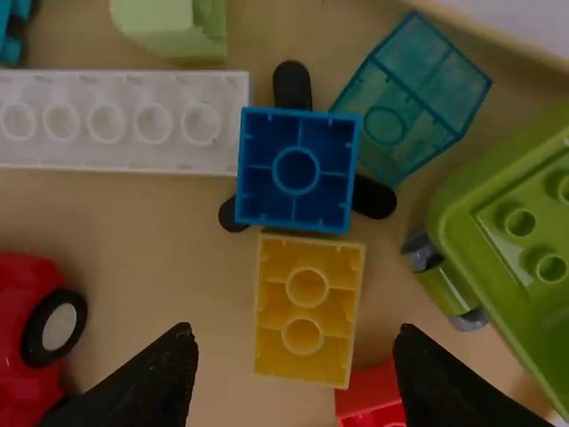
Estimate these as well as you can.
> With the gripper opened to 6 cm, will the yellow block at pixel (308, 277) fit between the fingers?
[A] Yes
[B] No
A
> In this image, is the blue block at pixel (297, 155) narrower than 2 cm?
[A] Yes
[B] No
B
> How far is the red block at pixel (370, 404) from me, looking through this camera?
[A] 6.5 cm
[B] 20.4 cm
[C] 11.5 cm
C
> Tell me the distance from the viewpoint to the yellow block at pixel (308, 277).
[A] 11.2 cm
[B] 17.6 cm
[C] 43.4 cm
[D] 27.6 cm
A
